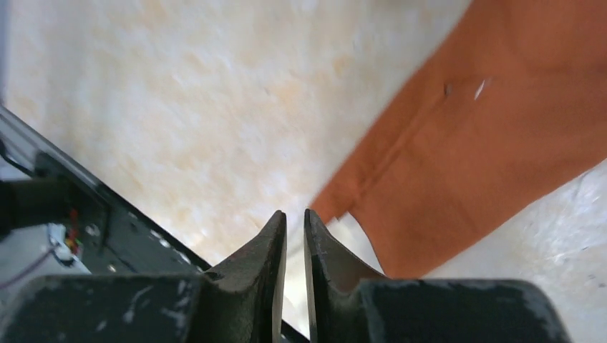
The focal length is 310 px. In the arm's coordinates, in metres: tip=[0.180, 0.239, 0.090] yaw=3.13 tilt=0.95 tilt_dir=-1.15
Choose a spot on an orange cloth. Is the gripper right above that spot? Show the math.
Orange cloth: pixel (487, 132)
Going straight down, the gripper lands at: (351, 200)
Error right in the image ≈ 0.080 m
Error up in the image ≈ 0.044 m
Image right, in the arm's axes = (cos(yaw), sin(yaw)) = (cos(3.13), sin(3.13)) = (-1.000, 0.012)
Image up, in the arm's axes = (-sin(yaw), cos(yaw)) = (-0.012, -1.000)
Move = error right × image right + error up × image up = 0.080 × (-1.000, 0.012) + 0.044 × (-0.012, -1.000) = (-0.081, -0.043) m
Goal = tip + move = (0.180, 0.239) + (-0.081, -0.043) = (0.099, 0.196) m
Length of the move = √((-0.081)² + (-0.043)²) = 0.092 m
Lined up (within 0.02 m)? 0.092 ≥ 0.02, so no
